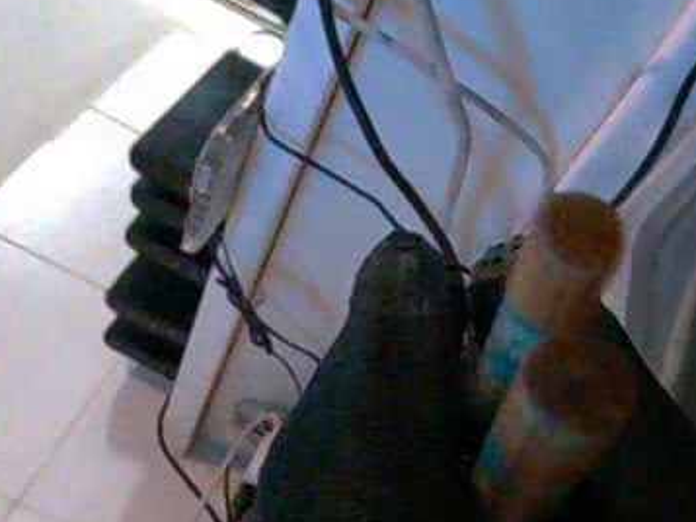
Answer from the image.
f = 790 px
Prompt: Give the range difference of the spot at pixel (154, 298) relative to the spot at pixel (365, 10). Round it.
Response: 41 cm.

Prompt: What's the camera depth reading for the spot at pixel (172, 367)? Round it.
Response: 92 cm.

Prompt: Give an estimate of the distance between the spot at pixel (172, 367) and the spot at pixel (154, 298). Round it.
Response: 10 cm.

Prompt: How far away does the spot at pixel (332, 106) sit from the point where this was shot? Round it.
Response: 51 cm.

